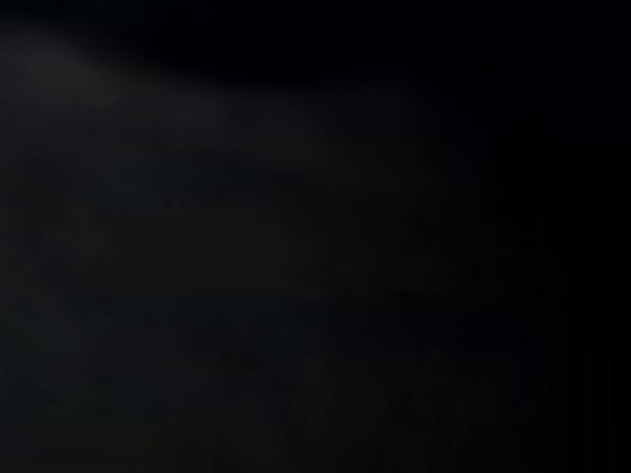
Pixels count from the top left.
depth reading for the point at <26, 451>: 9.3 centimeters
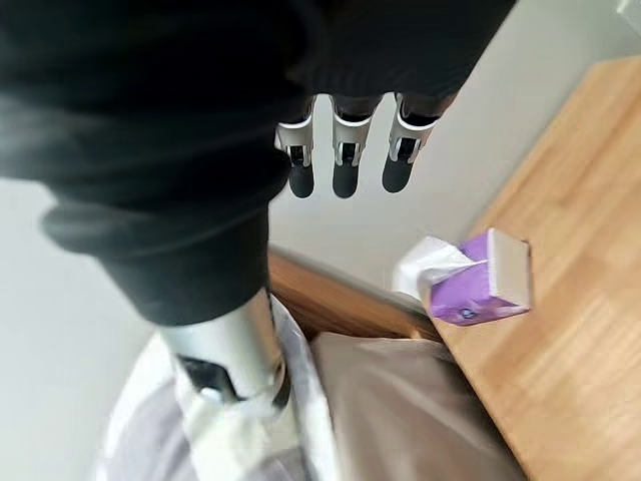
depth reading for the point at <367, 89>: 6.7 centimeters
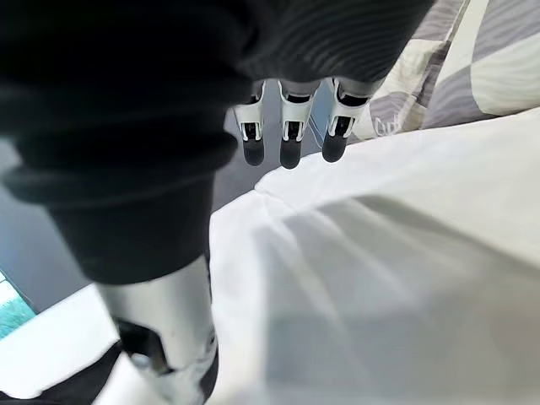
depth reading for the point at <369, 373>: 11.8 centimeters
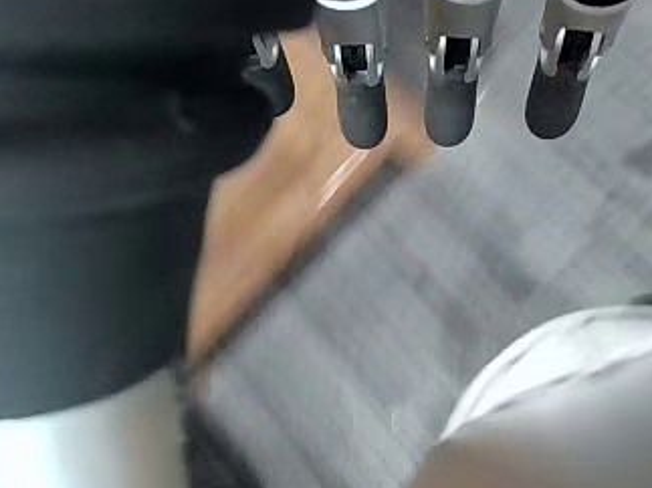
depth reading for the point at <176, 289>: 8.4 centimeters
